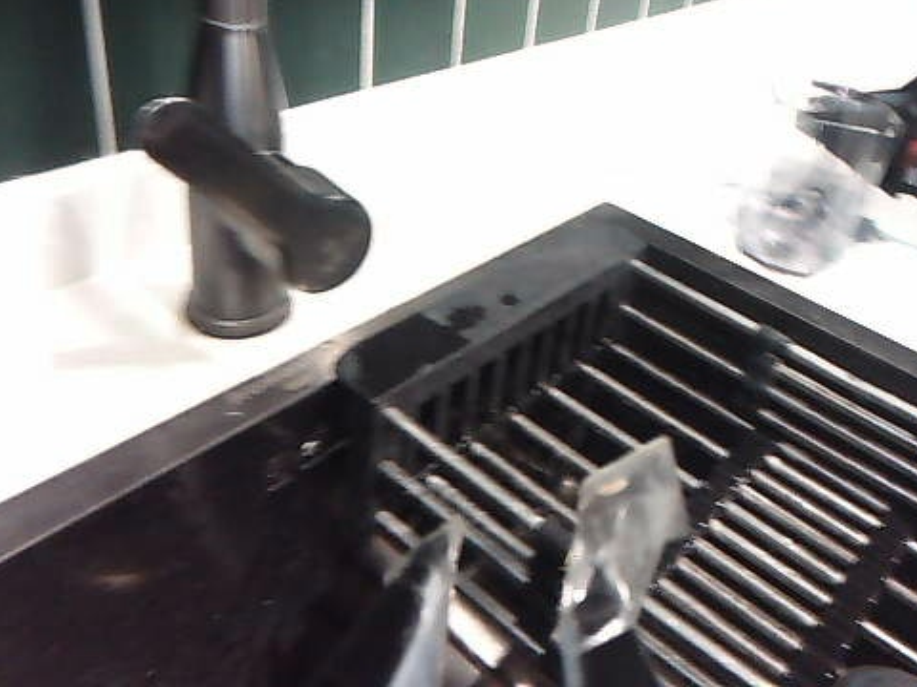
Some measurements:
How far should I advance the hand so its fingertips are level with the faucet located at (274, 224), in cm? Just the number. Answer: 21.1
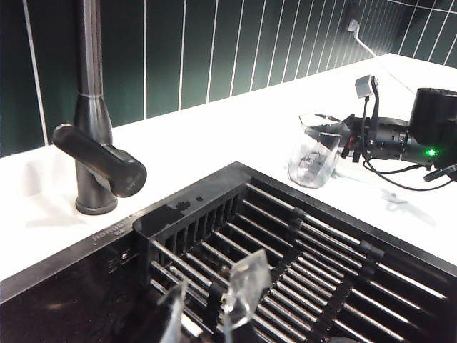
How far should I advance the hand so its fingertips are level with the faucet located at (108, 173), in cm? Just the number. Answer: 20.6
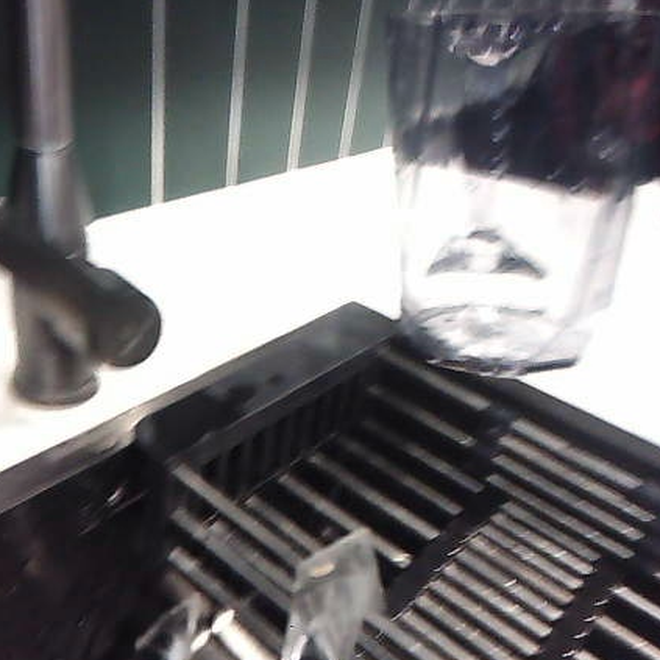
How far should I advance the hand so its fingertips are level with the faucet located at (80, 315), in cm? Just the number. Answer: 21.3
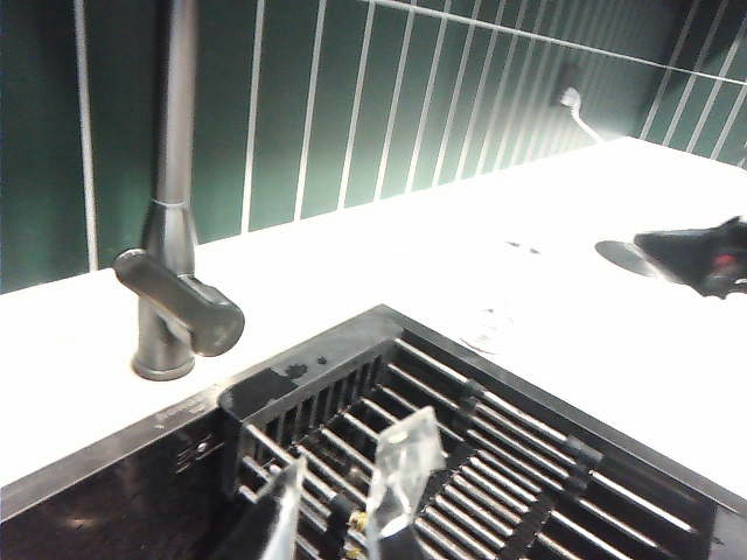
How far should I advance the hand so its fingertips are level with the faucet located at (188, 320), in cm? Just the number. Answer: 21.8
